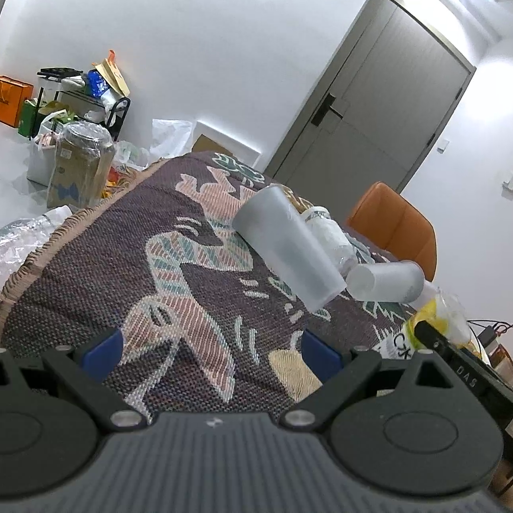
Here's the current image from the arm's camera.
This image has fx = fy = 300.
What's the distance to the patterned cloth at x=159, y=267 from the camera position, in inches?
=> 10.9 in
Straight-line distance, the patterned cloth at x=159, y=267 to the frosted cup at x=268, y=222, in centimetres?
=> 14.1 cm
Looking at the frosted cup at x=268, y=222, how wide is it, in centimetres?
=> 6.6 cm
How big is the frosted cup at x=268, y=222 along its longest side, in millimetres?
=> 150 mm
